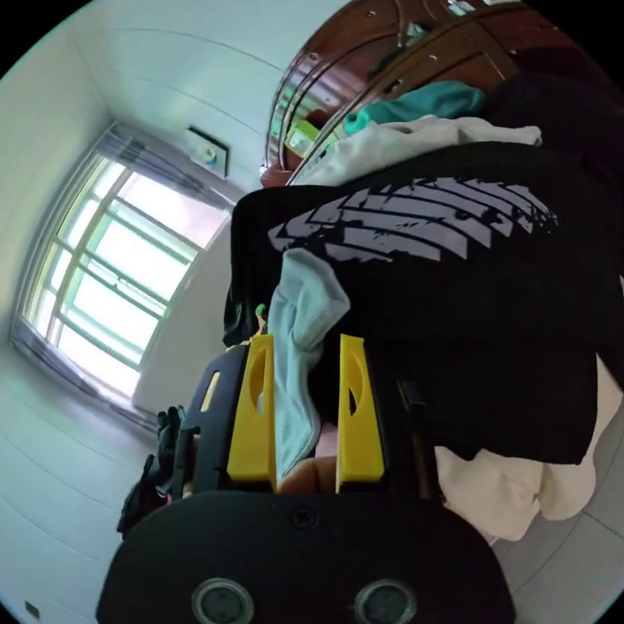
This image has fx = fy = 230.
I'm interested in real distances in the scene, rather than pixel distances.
Measured point to point, pixel [183, 383] and pixel [191, 352] are 0.33 m apart.
Measured point to point, pixel [203, 353] and pixel [135, 226] are 1.49 m apart.
Measured point to point, pixel [353, 173] and pixel [221, 162] are 1.97 m apart.
Compared with pixel [353, 173], pixel [183, 226] is farther from the lens by 1.73 m.
The camera is separated from pixel [191, 352] by 2.00 m.
Looking at pixel [183, 383] and pixel [221, 162], what sits nearer the lens is pixel [221, 162].
